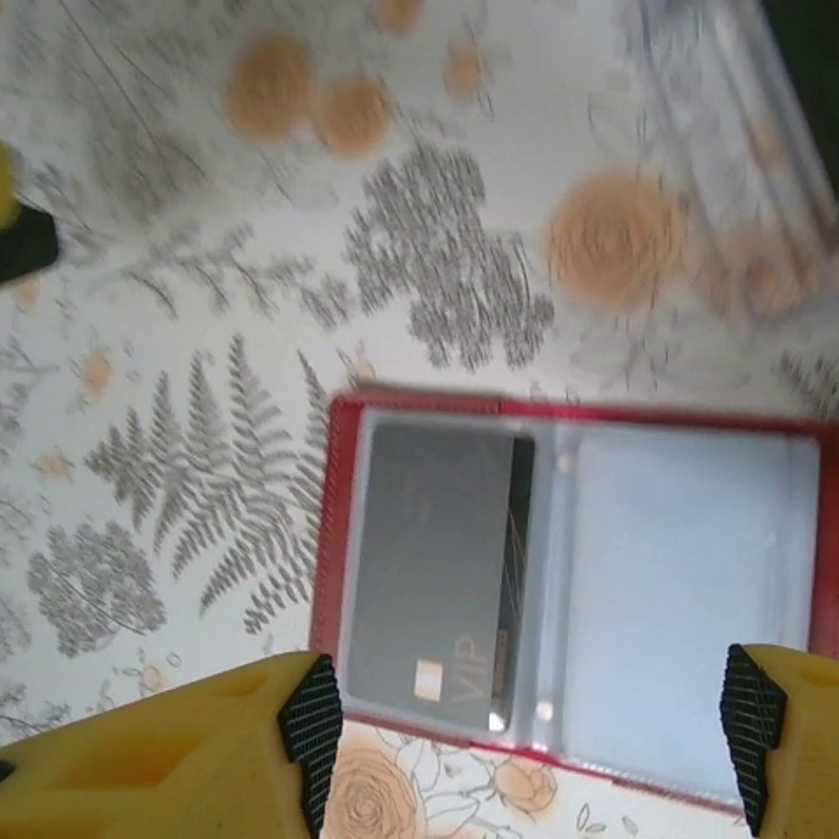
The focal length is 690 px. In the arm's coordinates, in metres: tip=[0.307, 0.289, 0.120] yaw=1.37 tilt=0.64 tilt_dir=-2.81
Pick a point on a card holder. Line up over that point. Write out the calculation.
Card holder: pixel (542, 575)
Spot straight below the gripper: (653, 585)
Error right in the picture ~ -0.031 m
Error up in the picture ~ 0.002 m
Picture right, in the arm's axes = (cos(yaw), sin(yaw)) = (cos(1.37), sin(1.37)) = (0.199, 0.980)
Picture up, in the arm's axes = (-sin(yaw), cos(yaw)) = (-0.980, 0.199)
Move = error right * picture right + error up * picture up = -0.031 * (0.199, 0.980) + 0.002 * (-0.980, 0.199) = (-0.008, -0.030) m
Target = tip + move = (0.307, 0.289) + (-0.008, -0.030) = (0.299, 0.259) m
Distance to move = sqrt((-0.008)**2 + (-0.030)**2) = 0.031 m
Already lined up (within 0.02 m)? 0.031 >= 0.02, so no
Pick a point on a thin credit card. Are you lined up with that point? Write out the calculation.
Thin credit card: pixel (450, 490)
Spot straight below the gripper: (653, 585)
Error right in the picture ~ -0.060 m
Error up in the picture ~ 0.027 m
Picture right, in the arm's axes = (cos(yaw), sin(yaw)) = (cos(1.37), sin(1.37)) = (0.199, 0.980)
Picture up, in the arm's axes = (-sin(yaw), cos(yaw)) = (-0.980, 0.199)
Move = error right * picture right + error up * picture up = -0.060 * (0.199, 0.980) + 0.027 * (-0.980, 0.199) = (-0.038, -0.053) m
Target = tip + move = (0.307, 0.289) + (-0.038, -0.053) = (0.269, 0.236) m
Distance to move = sqrt((-0.038)**2 + (-0.053)**2) = 0.065 m
Lined up (within 0.02 m)? 0.065 >= 0.02, so no
